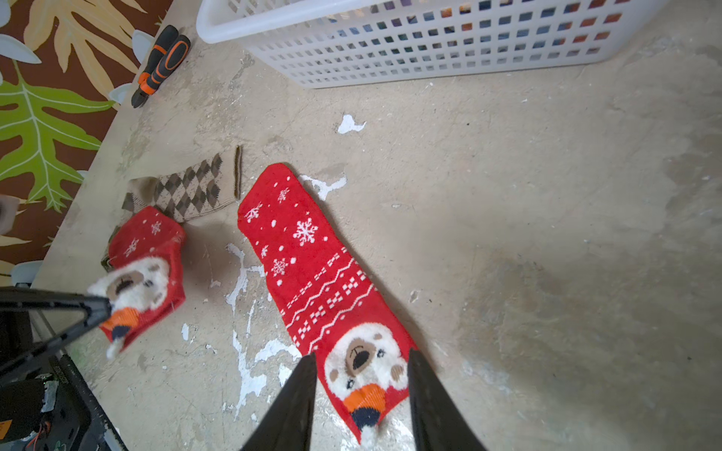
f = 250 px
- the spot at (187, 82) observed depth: 42.6 centimeters
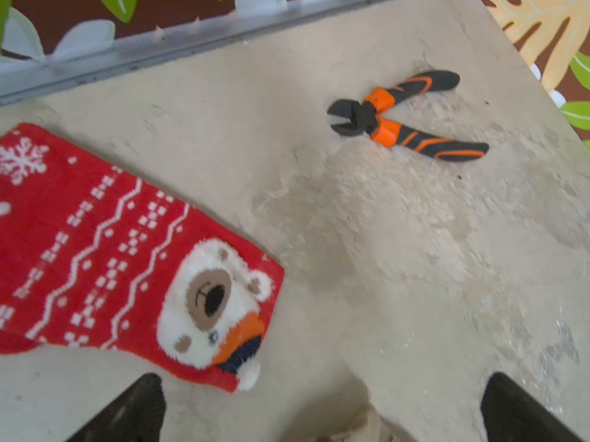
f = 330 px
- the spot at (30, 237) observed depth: 15.5 centimeters
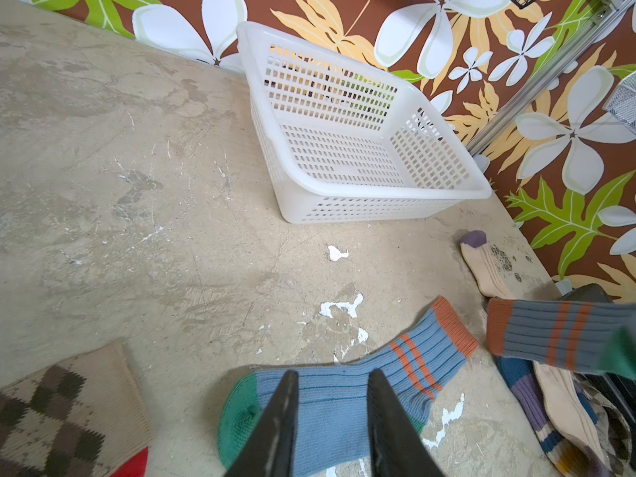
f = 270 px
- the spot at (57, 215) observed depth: 24.0 centimeters
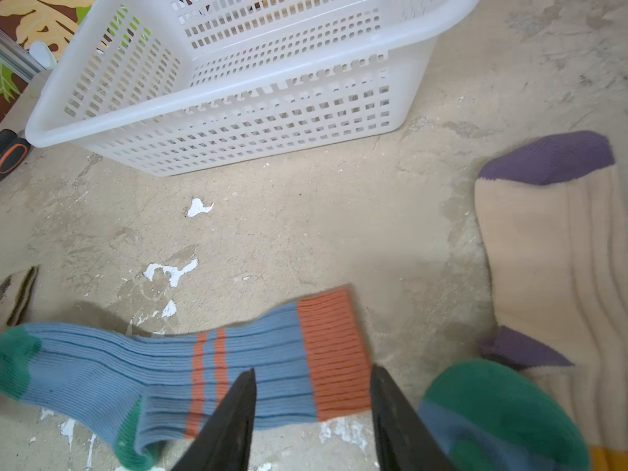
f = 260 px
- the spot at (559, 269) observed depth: 16.8 centimeters
